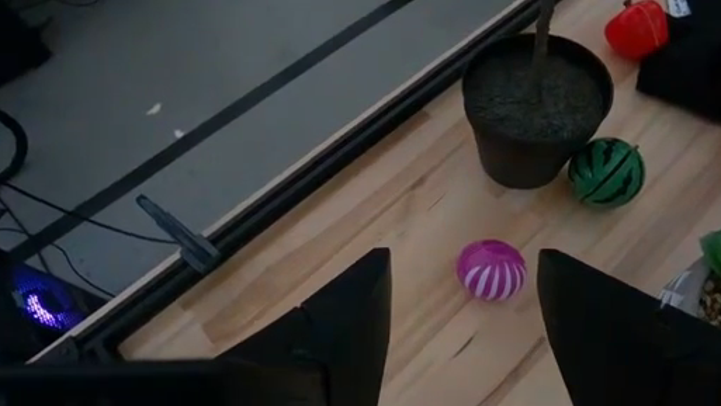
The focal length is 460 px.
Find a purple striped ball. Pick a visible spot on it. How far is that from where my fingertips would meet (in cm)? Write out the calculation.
Where the fingertips would meet: pixel (468, 275), depth ≈ 11.0 cm
Purple striped ball: pixel (492, 271), depth ≈ 34.5 cm
Forward = object depth - fingertip depth = 34.5 - 11.0 = 23.5 cm
Right of the fingertips ≈ 4.0 cm
Down from the fingertips ≈ 3.8 cm
Distance = sqrt(forward^2 + right^2 + down^2) = sqrt(23.5^2 + 4.0^2 + 3.8^2) = 24.1 cm
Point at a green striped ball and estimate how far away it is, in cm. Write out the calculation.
Location: (607, 172)
Edge pixels: (568, 172), (644, 172)
Size in the image = 644 - 568 = 76 px
Real size ≈ 6.0 cm
Depth = focal length * real size / size in the image = 460 * 6.0 / 76 = 36.3 cm
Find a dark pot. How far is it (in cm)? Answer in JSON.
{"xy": [537, 115], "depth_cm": 36.9}
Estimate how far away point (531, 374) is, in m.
0.349
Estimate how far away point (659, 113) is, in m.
0.470
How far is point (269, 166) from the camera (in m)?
1.567
